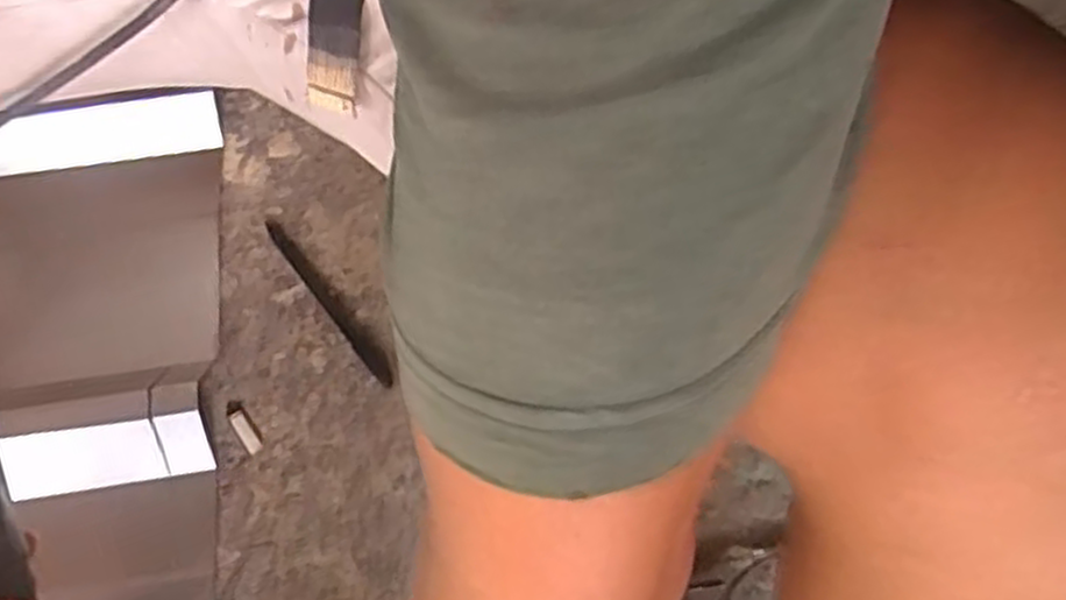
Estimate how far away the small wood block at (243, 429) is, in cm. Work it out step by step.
Endpoints: (233, 411), (257, 453)
Physical size ~ 3.1 cm
Apparent size = sqrt((257 - 233)**2 + (453 - 411)**2) = 48 px
Focal length ~ 870 px
Distance from the camera = focal length * physical size / apparent size = 870 * 3.1 / 48 = 56.2 cm
